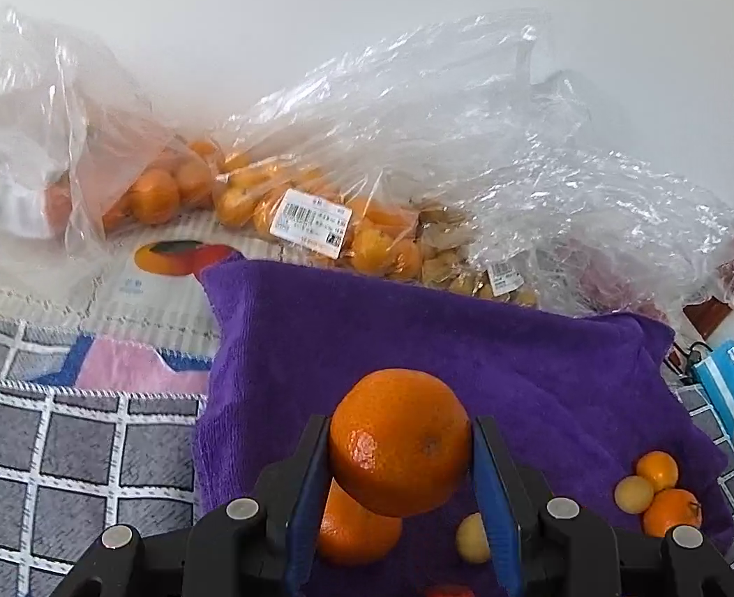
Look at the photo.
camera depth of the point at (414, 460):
9.9 centimetres
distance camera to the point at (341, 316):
25.4 centimetres
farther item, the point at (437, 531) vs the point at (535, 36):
The point at (535, 36)
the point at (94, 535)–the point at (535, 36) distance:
36.8 centimetres
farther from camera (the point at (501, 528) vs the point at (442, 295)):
The point at (442, 295)
